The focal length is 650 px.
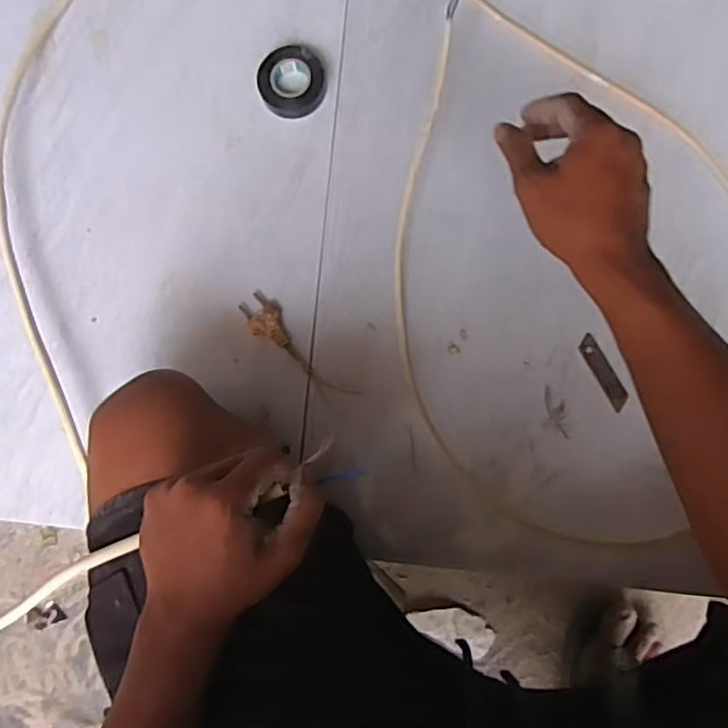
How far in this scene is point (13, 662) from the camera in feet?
2.480

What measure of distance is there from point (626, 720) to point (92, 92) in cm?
70.8

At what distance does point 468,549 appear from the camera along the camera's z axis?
58.3cm

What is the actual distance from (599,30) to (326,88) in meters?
0.270

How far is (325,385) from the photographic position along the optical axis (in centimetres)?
61.3

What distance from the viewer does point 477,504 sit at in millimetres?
590

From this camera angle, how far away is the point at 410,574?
0.739 meters

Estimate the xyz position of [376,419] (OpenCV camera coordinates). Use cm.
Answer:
(1.2, 5.2, 60.6)

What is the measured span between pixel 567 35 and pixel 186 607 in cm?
60.9

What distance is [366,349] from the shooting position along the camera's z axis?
0.613 metres

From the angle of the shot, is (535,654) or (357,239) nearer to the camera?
(357,239)

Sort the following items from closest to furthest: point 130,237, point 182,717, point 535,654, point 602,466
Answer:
1. point 182,717
2. point 602,466
3. point 130,237
4. point 535,654

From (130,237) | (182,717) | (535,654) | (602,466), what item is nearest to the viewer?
(182,717)

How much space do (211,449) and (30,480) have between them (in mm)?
239

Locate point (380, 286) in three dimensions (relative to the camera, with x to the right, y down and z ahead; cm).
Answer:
(1.5, -7.4, 62.2)

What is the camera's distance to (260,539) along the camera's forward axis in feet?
1.291

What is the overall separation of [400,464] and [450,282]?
0.582ft

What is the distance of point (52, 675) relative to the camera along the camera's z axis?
2.476ft

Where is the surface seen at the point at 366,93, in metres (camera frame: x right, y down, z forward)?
(0.002, -0.265, 0.639)

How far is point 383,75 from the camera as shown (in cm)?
63.7

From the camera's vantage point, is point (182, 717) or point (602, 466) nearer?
point (182, 717)

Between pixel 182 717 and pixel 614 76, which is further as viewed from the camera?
pixel 614 76

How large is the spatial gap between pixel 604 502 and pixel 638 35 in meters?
0.446
